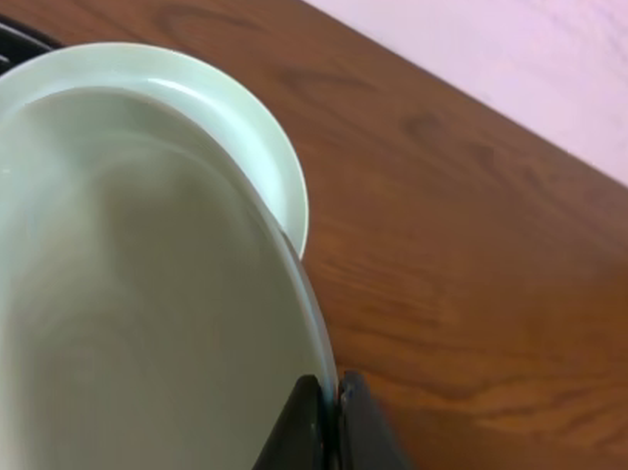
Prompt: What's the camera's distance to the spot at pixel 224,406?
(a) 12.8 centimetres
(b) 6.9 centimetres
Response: (a)

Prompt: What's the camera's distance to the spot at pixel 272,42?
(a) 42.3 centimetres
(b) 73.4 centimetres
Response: (a)

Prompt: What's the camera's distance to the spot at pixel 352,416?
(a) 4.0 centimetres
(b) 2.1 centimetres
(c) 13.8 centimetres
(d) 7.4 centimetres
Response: (d)

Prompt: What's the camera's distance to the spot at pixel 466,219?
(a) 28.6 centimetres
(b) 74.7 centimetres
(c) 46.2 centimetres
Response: (c)

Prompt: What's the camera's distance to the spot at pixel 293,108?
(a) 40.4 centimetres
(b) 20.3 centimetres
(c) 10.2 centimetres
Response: (a)

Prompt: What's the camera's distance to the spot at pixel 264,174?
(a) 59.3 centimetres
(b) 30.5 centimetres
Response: (b)

